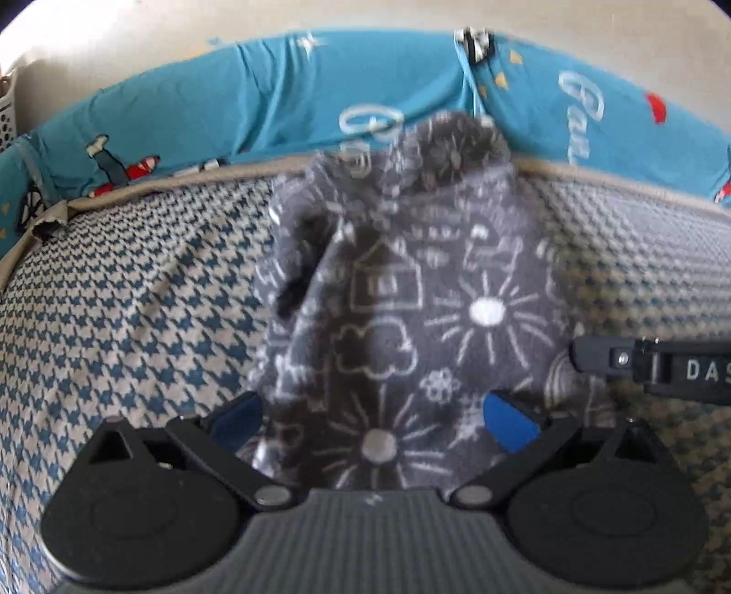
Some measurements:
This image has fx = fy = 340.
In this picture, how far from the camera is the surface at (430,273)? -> Roughly 6.8 inches.
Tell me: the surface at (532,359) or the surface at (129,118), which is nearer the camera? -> The surface at (532,359), it seems.
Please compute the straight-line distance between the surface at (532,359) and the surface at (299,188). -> Just about 6.8 inches.
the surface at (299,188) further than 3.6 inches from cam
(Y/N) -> Y
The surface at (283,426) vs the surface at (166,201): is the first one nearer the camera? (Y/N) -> Y
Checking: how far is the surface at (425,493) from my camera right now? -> Depth: 2.4 inches.
